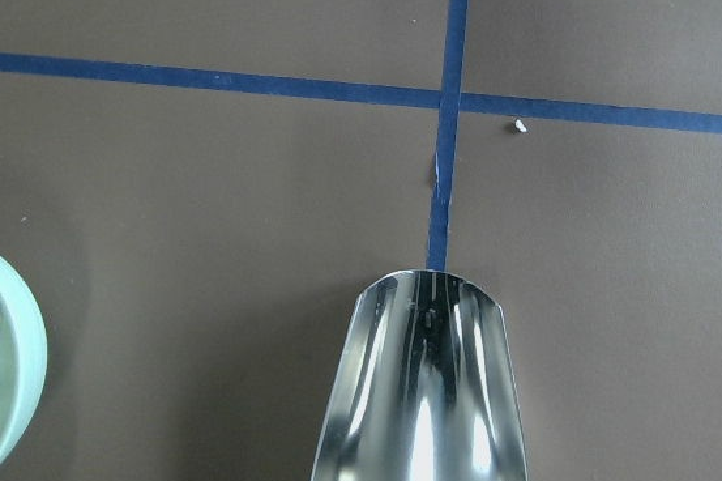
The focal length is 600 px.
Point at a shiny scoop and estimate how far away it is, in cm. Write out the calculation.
Position in the image: (422, 417)
Endpoints: (336, 380), (513, 380)
Apparent span = 513 - 336 = 177 px
Actual span: about 8.6 cm
Distance from the camera = focal length * actual span / apparent span = 600 * 8.6 / 177 = 29.2 cm
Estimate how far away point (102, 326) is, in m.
0.31
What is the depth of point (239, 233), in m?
0.31
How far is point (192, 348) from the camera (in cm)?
30.9
